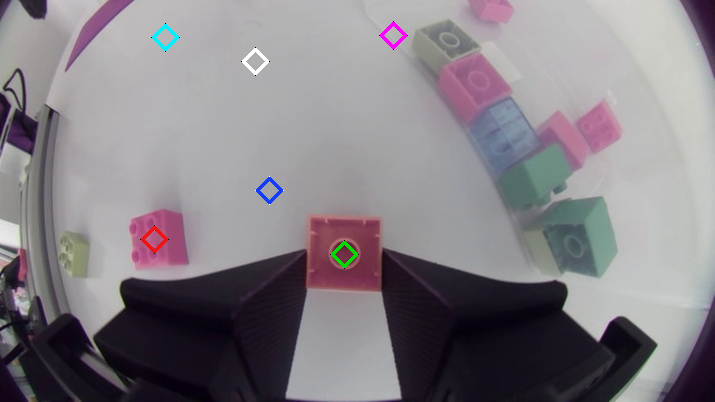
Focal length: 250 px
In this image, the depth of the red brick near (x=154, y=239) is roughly 4.2 in.
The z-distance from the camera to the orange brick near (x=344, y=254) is 4.0 in.
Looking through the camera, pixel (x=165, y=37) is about 7.0 in away.
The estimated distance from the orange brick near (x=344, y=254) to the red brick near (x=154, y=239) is 4.1 in.
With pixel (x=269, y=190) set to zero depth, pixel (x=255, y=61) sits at 0.9 in.
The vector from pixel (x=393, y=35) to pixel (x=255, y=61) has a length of 4.0 in.
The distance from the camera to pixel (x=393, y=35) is 6.3 in.
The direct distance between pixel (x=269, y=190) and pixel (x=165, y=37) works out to 8.6 in.
